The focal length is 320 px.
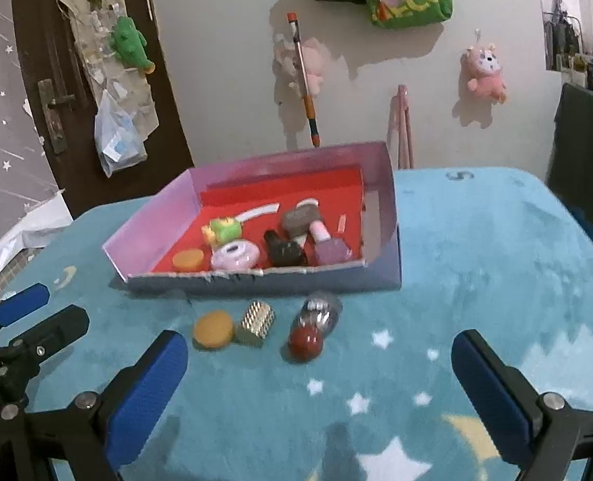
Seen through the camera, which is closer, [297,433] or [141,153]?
[297,433]

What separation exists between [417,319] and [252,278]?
0.144 meters

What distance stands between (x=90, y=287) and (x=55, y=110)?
79.9 cm

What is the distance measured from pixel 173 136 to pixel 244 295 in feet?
4.484

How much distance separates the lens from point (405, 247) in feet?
1.049

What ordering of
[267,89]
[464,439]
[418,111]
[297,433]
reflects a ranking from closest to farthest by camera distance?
[464,439], [297,433], [418,111], [267,89]

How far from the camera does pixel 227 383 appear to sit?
0.227 m

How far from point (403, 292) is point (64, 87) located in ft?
3.871

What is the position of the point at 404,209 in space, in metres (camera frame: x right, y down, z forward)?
(0.134, -0.039, 0.382)

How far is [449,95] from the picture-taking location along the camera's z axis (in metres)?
1.138

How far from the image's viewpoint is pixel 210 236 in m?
0.374

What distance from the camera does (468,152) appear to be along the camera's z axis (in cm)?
125.2

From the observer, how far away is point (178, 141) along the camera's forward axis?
57.72 inches

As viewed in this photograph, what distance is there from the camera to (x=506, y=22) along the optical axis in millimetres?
877

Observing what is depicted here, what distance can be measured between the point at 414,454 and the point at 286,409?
9.1 centimetres

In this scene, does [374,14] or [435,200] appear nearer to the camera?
[435,200]

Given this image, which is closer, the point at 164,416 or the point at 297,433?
the point at 297,433

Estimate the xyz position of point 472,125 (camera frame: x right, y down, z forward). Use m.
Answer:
(0.756, -0.503, 1.182)

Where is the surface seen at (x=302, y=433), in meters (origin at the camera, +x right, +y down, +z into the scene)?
(0.002, 0.124, 0.181)

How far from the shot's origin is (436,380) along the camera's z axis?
189 millimetres

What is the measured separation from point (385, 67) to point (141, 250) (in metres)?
1.188

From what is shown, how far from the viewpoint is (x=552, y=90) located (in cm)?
96.6

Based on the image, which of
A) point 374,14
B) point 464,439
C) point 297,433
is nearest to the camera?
point 464,439
